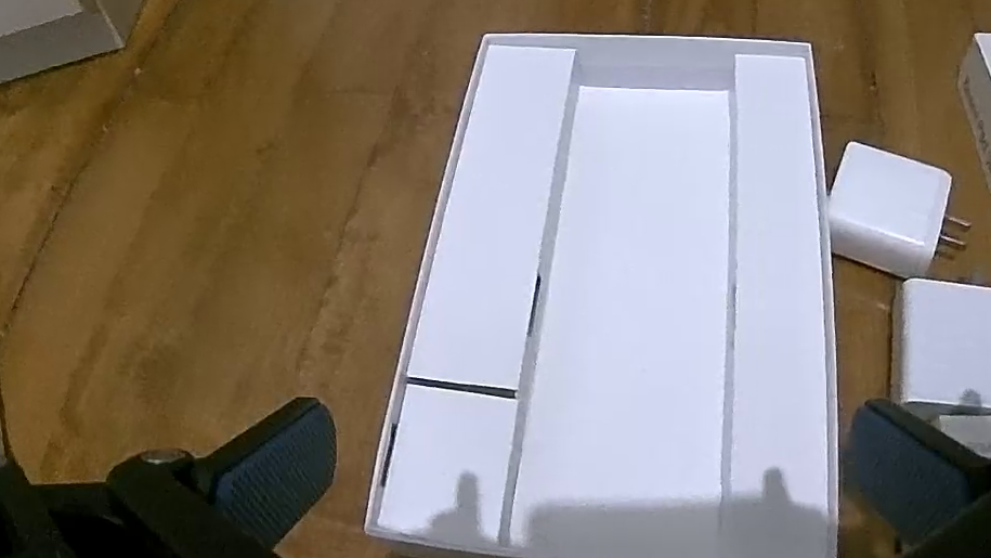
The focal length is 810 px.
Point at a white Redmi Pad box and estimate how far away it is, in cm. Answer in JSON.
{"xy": [616, 381], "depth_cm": 33.8}
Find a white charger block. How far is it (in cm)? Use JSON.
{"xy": [953, 327], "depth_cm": 31.7}
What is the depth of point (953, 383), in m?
0.30
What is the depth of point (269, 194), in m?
0.41
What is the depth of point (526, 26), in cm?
46.5
